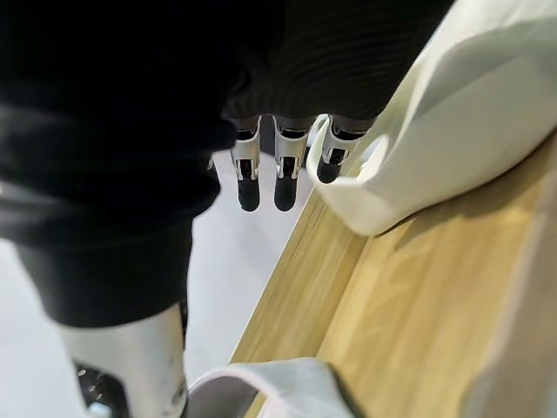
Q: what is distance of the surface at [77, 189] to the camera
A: 4.3cm.
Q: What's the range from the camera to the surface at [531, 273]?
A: 9.0cm.
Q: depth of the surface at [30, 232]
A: 4.2cm.
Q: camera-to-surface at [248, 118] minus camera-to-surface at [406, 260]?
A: -9.2cm.
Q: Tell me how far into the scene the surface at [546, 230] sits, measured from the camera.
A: 9.4cm.
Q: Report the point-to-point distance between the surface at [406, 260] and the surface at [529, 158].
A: 8.1cm.
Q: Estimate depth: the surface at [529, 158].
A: 11.8cm.
